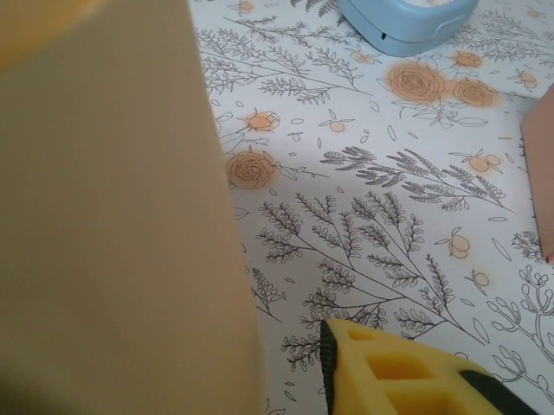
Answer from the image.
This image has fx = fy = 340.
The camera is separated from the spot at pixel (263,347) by 14.6 centimeters.
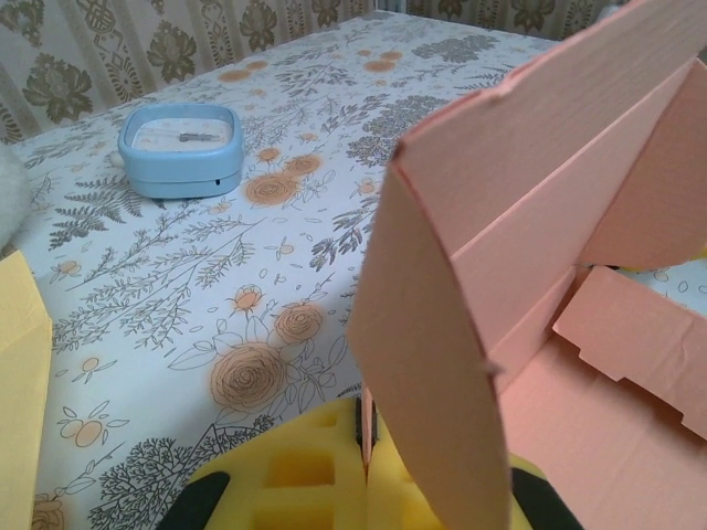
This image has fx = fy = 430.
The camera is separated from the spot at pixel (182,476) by 18.9 centimeters.
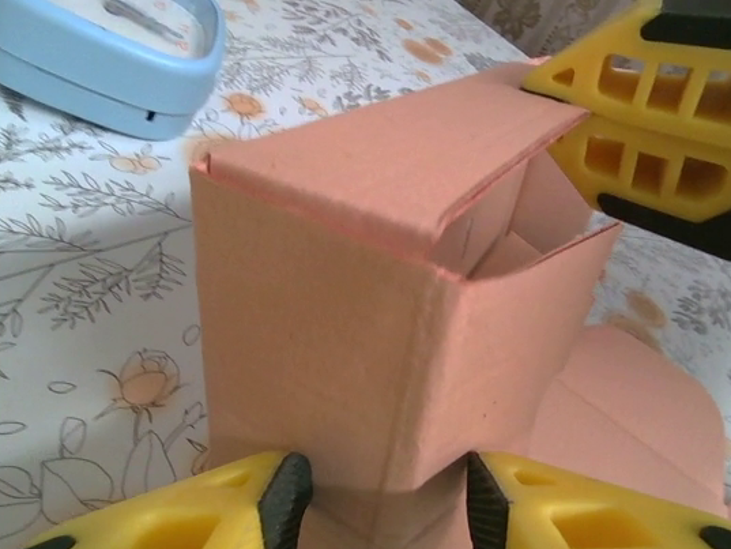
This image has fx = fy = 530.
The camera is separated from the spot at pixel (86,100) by 20.7 centimeters.
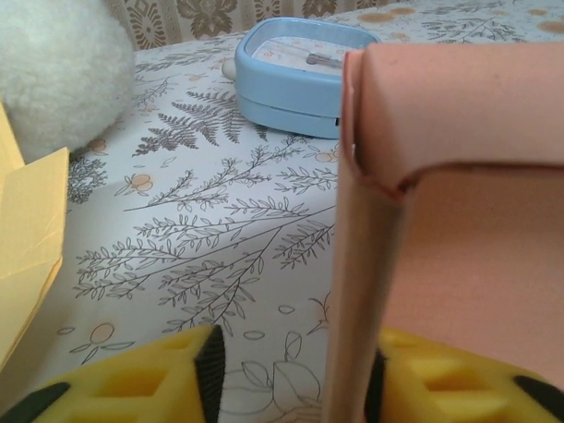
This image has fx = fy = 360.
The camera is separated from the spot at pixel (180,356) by 7.3 centimeters.
